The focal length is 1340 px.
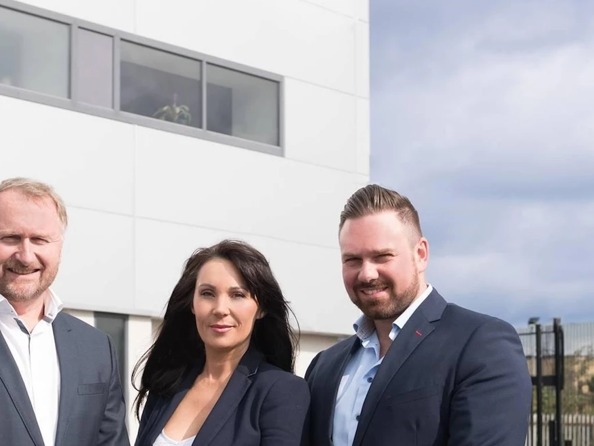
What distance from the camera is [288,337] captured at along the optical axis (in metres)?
4.09

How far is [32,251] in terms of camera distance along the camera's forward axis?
371cm

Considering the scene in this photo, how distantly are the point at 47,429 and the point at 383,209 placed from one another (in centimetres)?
111

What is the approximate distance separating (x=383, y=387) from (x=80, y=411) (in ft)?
2.77

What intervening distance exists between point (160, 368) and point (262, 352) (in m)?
0.32

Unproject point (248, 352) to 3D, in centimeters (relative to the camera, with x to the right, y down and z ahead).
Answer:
(-14, 39, 403)

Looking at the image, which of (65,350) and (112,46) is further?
(112,46)

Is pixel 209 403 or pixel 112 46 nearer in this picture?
pixel 209 403

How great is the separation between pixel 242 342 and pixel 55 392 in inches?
23.4

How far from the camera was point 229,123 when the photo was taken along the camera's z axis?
19.6 metres

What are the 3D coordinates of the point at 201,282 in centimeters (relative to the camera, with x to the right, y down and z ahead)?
(-28, 18, 396)

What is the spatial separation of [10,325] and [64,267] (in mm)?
13358

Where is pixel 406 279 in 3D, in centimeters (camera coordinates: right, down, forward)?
(30, 16, 377)

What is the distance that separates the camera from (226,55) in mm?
19673

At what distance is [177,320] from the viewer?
411 centimetres

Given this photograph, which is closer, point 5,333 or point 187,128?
point 5,333

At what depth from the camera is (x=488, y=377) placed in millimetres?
3622

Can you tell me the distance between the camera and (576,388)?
778 inches

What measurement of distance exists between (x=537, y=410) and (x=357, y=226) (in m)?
17.2

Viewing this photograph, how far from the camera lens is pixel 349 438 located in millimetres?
3758

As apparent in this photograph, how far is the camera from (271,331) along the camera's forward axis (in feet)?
13.3
